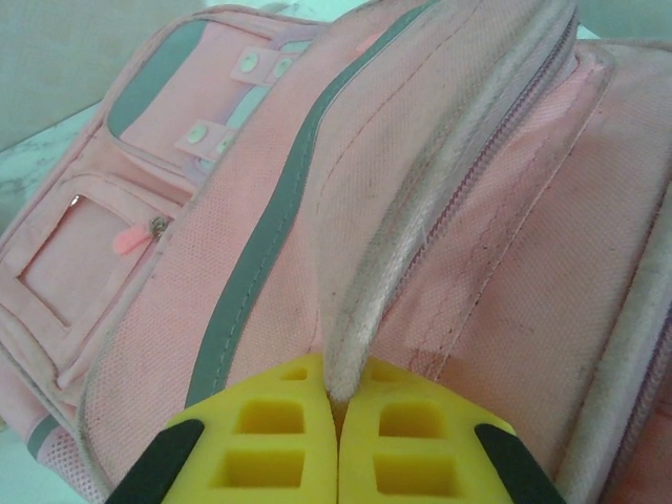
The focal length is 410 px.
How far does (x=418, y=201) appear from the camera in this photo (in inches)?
3.02

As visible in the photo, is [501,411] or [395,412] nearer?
[395,412]

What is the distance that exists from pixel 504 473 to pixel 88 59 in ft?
1.587

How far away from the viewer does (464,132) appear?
3.12 inches

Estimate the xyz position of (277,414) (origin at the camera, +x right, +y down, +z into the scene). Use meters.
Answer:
(-0.010, 0.029, 0.072)

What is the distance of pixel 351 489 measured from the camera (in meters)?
0.050

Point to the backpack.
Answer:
(263, 210)

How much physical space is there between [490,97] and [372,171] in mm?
28

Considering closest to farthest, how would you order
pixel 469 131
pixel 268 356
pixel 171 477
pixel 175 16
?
1. pixel 171 477
2. pixel 469 131
3. pixel 268 356
4. pixel 175 16

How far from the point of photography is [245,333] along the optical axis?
116mm

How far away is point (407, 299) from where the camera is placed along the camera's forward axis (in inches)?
4.08

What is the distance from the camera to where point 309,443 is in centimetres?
5.9

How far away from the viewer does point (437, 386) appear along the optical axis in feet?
0.251

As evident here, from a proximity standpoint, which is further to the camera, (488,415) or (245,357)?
(245,357)

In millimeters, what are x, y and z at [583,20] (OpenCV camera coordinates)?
(316, -291, 516)

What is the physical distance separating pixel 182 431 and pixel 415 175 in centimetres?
6.0

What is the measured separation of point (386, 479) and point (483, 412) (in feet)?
0.067

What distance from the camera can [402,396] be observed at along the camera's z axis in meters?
0.072
